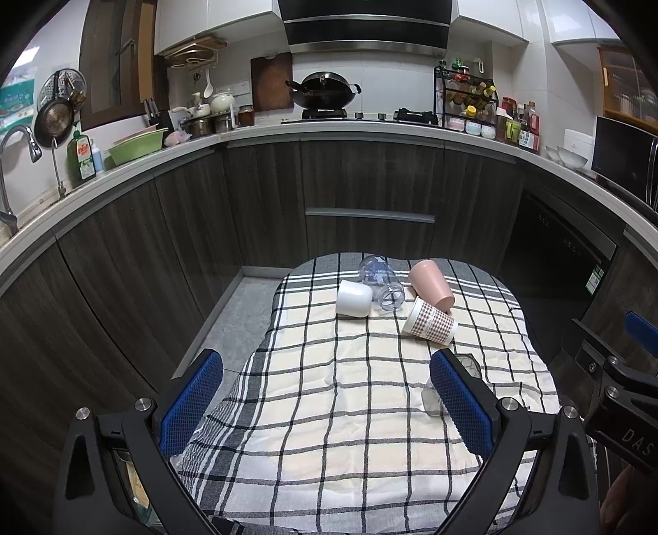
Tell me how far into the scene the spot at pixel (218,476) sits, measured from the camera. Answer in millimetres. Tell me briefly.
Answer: Its depth is about 240 mm.
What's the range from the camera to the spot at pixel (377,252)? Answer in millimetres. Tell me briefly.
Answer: Estimated at 1202 mm.
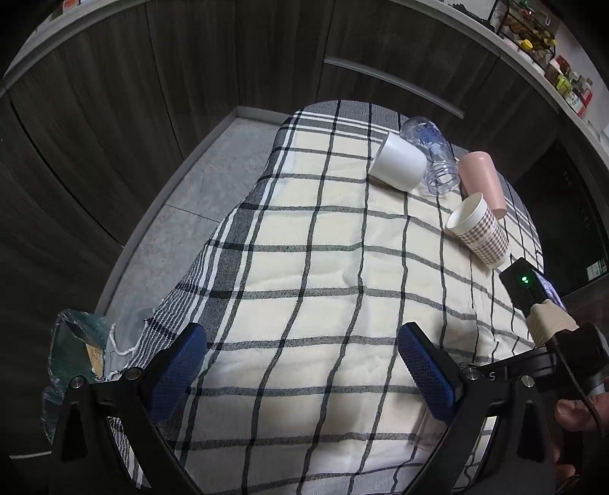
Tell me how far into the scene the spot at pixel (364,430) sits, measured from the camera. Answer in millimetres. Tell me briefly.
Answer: Its depth is about 176 mm.
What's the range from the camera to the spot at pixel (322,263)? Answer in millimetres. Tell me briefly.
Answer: Estimated at 242 mm.
